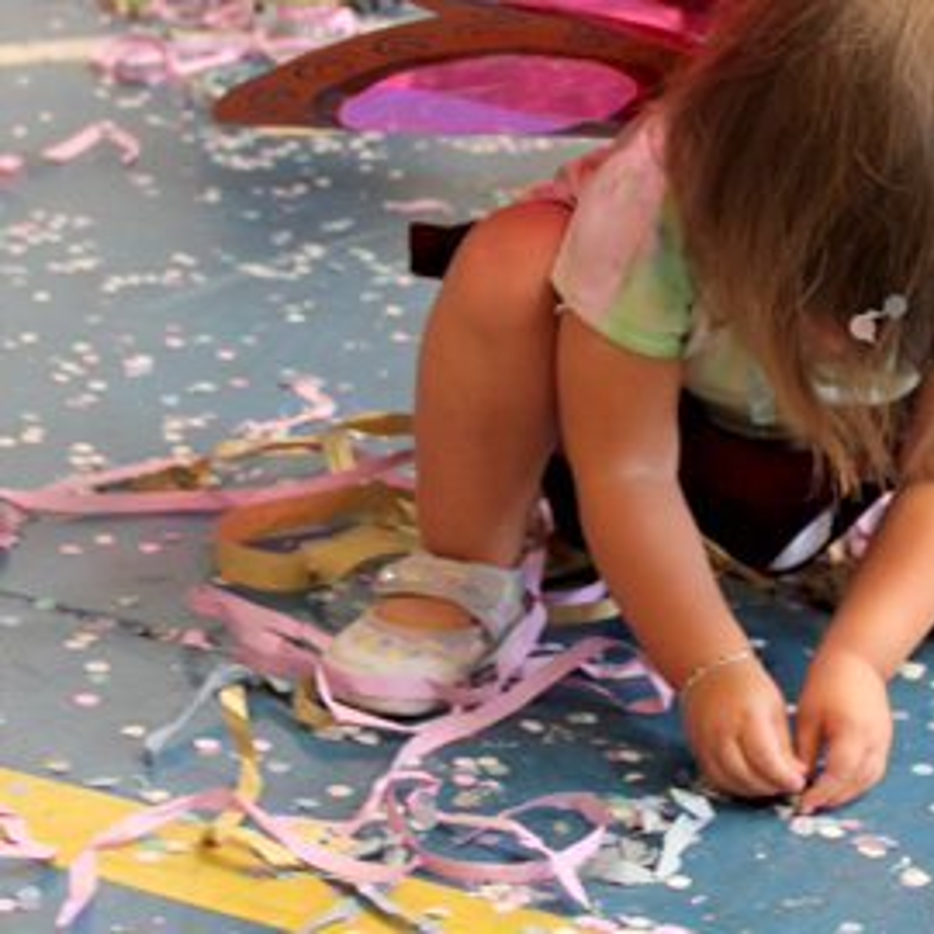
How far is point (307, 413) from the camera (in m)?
2.501
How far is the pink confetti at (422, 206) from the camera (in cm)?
292.8
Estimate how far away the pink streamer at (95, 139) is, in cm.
303.0
